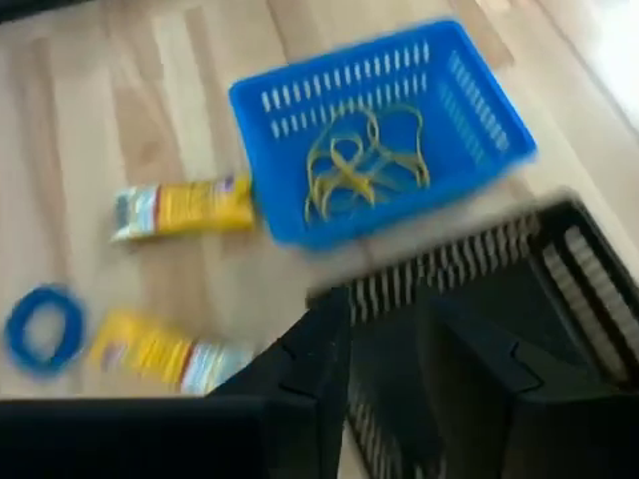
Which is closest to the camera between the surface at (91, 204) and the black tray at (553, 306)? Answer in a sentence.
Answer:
Of the surface at (91, 204) and the black tray at (553, 306), nearest the camera position is the black tray at (553, 306).
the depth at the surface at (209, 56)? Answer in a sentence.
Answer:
Judging by eye, the surface at (209, 56) is 35 centimeters from the camera.
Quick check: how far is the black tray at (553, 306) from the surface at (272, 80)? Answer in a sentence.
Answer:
The segment joining the black tray at (553, 306) and the surface at (272, 80) has a length of 22 centimeters.
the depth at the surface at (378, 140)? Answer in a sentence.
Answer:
The distance from the camera to the surface at (378, 140) comes out to 30 centimeters.
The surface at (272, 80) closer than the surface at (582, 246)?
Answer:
No.
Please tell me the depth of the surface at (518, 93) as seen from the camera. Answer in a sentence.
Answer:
From where the picture was taken, the surface at (518, 93) is about 31 centimeters away.
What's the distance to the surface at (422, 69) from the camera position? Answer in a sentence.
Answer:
The camera sees the surface at (422, 69) at a depth of 29 centimeters.
